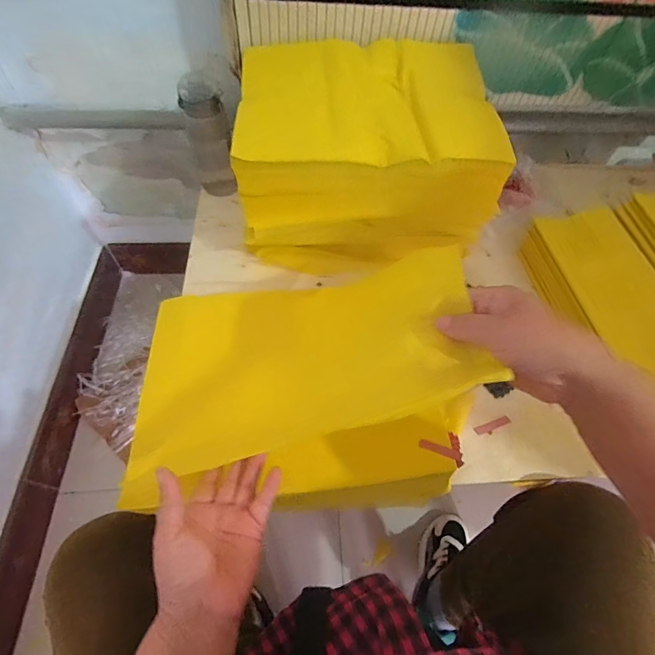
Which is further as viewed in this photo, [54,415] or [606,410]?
[54,415]

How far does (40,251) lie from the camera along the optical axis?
789mm

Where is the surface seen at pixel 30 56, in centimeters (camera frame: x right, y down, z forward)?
(-53.7, -49.0, 67.6)

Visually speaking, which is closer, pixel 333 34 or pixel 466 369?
pixel 466 369

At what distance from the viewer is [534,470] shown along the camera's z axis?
46.2 centimetres

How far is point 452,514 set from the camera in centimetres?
79.5

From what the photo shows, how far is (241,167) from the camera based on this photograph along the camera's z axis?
0.454 m

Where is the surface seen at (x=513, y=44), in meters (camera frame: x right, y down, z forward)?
(0.311, -0.474, 0.624)

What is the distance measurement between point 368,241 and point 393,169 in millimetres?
138

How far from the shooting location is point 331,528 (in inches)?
31.39

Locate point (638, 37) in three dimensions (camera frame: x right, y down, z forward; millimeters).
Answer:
(527, -492, 633)

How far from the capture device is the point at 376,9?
0.570 metres

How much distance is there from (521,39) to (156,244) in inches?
37.71

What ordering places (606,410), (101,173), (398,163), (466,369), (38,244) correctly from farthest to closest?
(101,173), (38,244), (398,163), (466,369), (606,410)

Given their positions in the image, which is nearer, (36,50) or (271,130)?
(271,130)

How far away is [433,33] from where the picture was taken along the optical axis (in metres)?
0.602

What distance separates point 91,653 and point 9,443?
18.96 inches

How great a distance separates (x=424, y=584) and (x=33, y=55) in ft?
3.908

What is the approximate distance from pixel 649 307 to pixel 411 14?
0.555 meters

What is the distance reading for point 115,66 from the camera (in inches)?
27.74

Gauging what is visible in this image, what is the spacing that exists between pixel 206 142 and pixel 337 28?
27.6 centimetres

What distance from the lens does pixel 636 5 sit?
59.5 centimetres

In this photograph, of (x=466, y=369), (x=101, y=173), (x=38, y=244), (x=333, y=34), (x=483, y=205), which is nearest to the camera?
(x=466, y=369)
